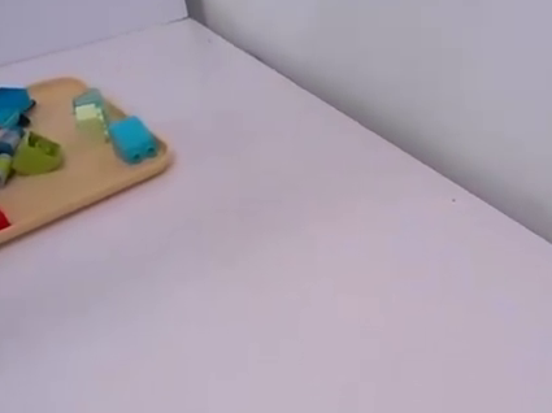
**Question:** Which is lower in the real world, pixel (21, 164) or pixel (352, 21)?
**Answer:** pixel (21, 164)

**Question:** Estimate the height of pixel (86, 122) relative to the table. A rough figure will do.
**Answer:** approximately 30 millimeters

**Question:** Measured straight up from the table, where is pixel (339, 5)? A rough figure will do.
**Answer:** approximately 99 millimeters

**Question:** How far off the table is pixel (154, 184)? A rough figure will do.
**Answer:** approximately 0 millimeters

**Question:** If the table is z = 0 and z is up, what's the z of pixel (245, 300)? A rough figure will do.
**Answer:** approximately 0 millimeters

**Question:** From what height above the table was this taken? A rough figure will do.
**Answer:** approximately 281 millimeters

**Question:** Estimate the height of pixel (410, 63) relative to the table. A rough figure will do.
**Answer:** approximately 73 millimeters

